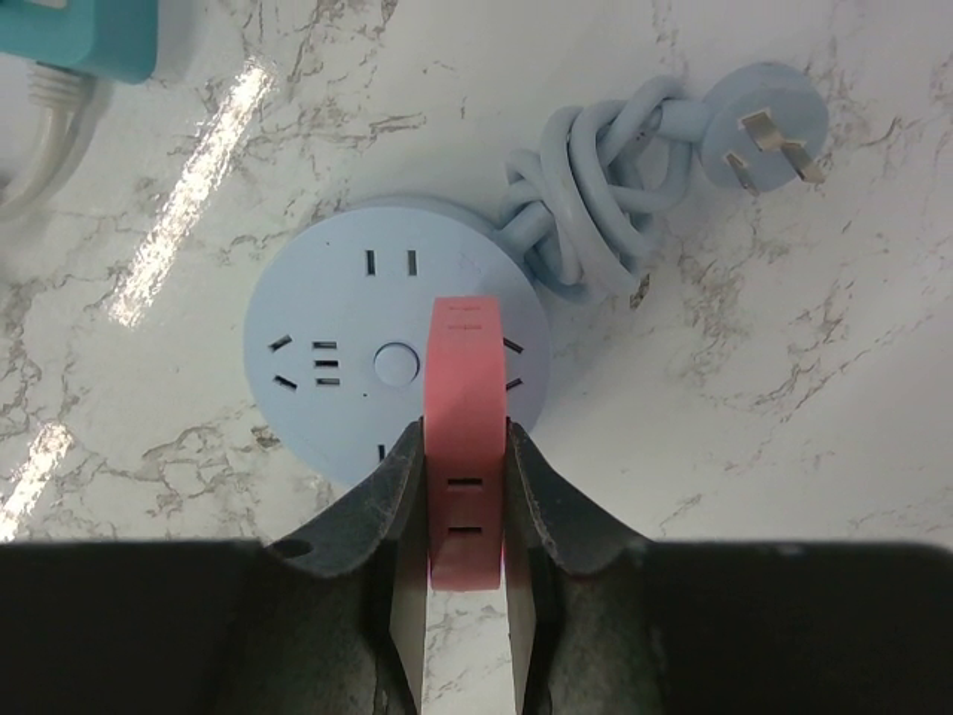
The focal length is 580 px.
The round blue power socket stays put; to reach it, must the pink plug move farther from the camera or closer to it?
1) farther
2) closer
1

is the pink plug too wide for a gripper opening of 3.4 cm?
1) Yes
2) No
2

Along the horizontal axis of the image, is the round blue power socket left or right of the pink plug?
1) left
2) right
1

